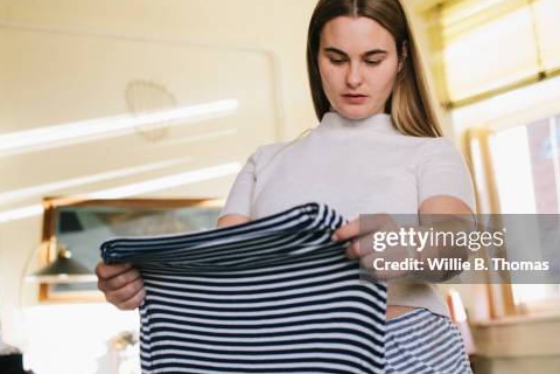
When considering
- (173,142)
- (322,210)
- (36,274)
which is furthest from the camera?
(173,142)

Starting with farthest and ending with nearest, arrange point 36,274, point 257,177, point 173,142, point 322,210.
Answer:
point 173,142 → point 36,274 → point 257,177 → point 322,210

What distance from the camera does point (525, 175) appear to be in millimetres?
4511

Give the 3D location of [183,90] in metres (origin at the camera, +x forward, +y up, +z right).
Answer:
(4.91, 0.57, -0.57)

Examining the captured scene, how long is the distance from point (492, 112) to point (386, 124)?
3846mm

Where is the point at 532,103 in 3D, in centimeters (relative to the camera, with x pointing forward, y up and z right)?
(455, 46, 139)

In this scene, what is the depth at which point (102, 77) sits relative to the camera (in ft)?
15.5

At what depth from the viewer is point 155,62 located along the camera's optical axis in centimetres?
487

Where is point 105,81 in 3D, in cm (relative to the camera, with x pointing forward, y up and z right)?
(472, 60, -99)

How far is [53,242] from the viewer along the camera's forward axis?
4405mm

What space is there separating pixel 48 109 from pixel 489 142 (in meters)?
2.50

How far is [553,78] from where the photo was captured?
436cm

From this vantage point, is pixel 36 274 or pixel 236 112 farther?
pixel 236 112

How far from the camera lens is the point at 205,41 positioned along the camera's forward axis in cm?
502

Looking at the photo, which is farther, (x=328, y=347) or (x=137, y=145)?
(x=137, y=145)

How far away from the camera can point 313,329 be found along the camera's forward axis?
2.93 ft

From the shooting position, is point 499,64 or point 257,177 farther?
point 499,64

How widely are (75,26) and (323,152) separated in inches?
153

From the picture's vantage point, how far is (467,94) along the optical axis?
480cm

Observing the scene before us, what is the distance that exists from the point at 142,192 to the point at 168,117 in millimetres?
475

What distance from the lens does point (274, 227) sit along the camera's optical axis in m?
0.84

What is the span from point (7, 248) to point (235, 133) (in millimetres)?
1471

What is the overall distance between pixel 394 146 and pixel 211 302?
1.05ft
